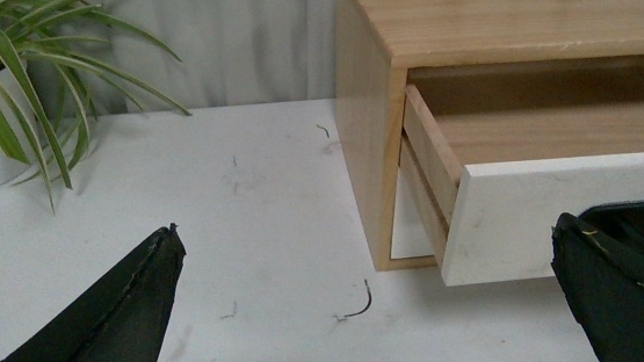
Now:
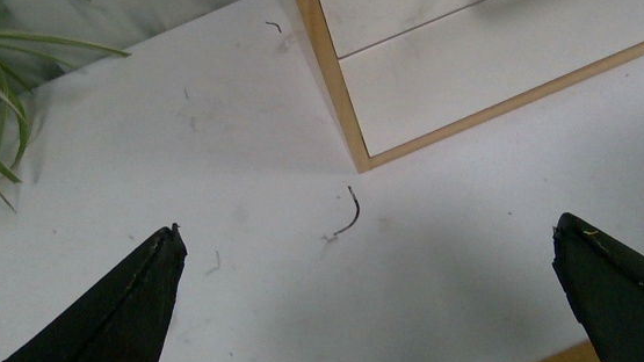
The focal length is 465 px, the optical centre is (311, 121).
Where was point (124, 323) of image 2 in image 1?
on the gripper
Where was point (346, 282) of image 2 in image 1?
[348, 360]
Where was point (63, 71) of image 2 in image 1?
[127, 110]
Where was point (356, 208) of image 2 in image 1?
[369, 299]
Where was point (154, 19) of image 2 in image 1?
[221, 93]
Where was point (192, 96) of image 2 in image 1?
[239, 165]
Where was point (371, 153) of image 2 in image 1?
[393, 256]
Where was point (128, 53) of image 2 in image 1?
[190, 114]
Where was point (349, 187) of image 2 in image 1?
[365, 280]
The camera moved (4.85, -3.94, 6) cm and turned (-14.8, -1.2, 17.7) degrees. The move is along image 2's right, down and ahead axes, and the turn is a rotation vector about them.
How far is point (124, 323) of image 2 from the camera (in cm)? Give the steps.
In image 1: it moves with the camera, so can't triangulate
Estimated depth ≈ 7.6 cm
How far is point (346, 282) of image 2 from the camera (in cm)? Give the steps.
In image 1: (348, 360)
Lens distortion: small
Corrected for the turn = (348, 360) rotated by (14.8, 1.2, -17.7) degrees = (402, 204)
Disparity in y = 204 − 282 = -78 px
Pixels from centre = 204 − 121 = 83 px
Depth = (focal length × move down − pixels from centre × move ahead) ÷ disparity = (465 × (-3.94) − 83 × 6) ÷ (-78) = (-1832.1 − 498) ÷ (-78) = -2330.1 ÷ (-78) = 29.9 cm
